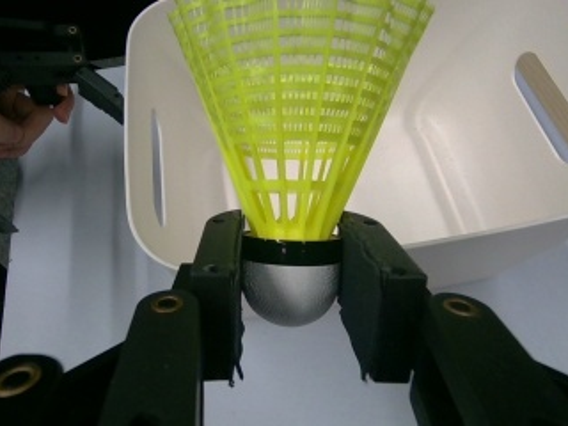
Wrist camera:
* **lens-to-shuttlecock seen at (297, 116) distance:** 8.3 centimetres
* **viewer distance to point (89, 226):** 32.3 centimetres
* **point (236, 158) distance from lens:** 8.8 centimetres
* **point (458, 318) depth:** 6.8 centimetres
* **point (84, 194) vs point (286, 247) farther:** point (84, 194)
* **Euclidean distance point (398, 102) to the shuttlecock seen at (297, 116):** 31.0 centimetres
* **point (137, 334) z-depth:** 5.9 centimetres
